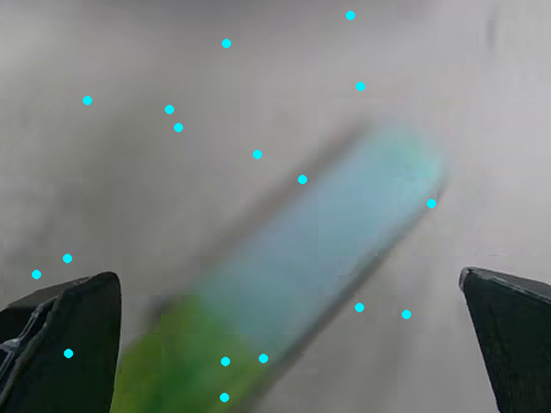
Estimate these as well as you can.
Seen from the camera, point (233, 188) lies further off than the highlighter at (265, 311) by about 1 inch.
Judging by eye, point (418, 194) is 6 inches from the camera.
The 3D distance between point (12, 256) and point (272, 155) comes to 3 inches.
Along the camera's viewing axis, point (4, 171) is 5 inches out.
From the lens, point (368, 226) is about 5 inches away.
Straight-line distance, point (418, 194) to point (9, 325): 4 inches.
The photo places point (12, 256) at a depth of 5 inches.
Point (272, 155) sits 6 inches from the camera.
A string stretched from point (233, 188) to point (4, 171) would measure 3 inches.
